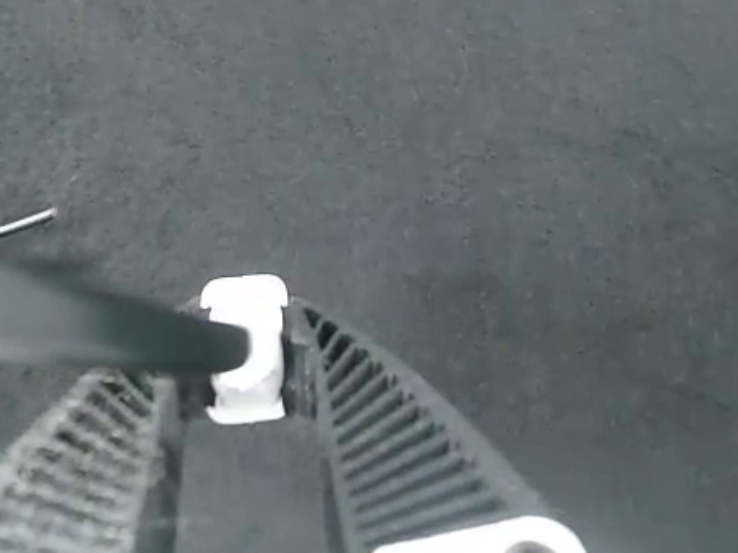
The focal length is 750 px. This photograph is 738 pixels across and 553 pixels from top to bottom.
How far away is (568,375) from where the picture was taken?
22.0 centimetres

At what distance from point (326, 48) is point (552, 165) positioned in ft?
0.263

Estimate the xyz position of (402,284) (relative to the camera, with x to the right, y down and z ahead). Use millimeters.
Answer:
(10, 2, 221)

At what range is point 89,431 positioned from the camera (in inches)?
3.75

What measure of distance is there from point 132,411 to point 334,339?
0.033 m

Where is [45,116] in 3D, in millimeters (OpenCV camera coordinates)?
(-98, -49, 218)

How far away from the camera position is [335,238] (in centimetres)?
22.2

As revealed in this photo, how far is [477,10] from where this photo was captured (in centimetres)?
24.8

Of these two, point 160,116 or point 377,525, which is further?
point 160,116

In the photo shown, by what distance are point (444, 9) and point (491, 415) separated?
13.1cm

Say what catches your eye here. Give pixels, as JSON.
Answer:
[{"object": "small white plug", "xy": [245, 324]}]

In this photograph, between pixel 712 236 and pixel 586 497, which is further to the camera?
pixel 712 236

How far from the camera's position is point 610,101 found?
0.245 m

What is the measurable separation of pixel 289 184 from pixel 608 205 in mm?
97

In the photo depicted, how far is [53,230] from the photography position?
0.690ft

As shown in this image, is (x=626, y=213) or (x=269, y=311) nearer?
(x=269, y=311)

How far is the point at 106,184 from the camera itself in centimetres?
21.6

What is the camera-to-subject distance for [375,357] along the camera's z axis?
4.46 inches
